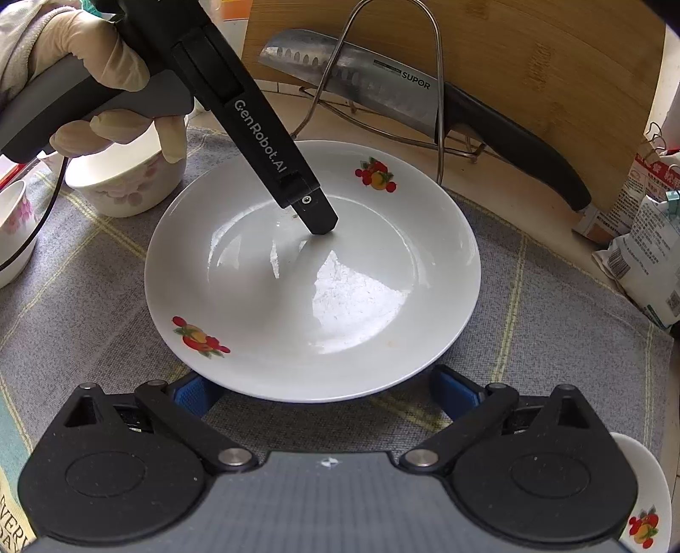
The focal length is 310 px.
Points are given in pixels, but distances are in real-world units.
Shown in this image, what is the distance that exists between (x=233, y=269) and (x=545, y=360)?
7.79 inches

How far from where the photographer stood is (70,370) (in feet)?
0.470

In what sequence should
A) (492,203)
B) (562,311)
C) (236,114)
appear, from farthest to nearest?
1. (492,203)
2. (562,311)
3. (236,114)

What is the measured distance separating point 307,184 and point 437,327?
86mm

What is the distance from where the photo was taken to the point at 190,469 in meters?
0.049

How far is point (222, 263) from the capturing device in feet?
0.603

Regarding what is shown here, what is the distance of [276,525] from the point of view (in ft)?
0.118

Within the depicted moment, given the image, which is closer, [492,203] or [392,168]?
[392,168]

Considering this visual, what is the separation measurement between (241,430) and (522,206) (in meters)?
0.274

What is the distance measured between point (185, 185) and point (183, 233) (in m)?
0.088

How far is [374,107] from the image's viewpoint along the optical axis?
0.217 meters

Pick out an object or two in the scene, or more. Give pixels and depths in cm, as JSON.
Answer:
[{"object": "plate", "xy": [383, 272], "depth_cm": 18.1}]

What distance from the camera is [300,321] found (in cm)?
16.5

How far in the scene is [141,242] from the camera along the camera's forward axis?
200 mm

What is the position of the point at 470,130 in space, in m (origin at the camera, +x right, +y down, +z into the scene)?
(0.099, -0.113, 0.186)

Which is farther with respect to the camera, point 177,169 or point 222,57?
point 177,169

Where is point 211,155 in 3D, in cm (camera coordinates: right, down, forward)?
(-11.0, -12.6, 25.9)

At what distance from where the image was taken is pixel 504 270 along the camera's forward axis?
0.193 m
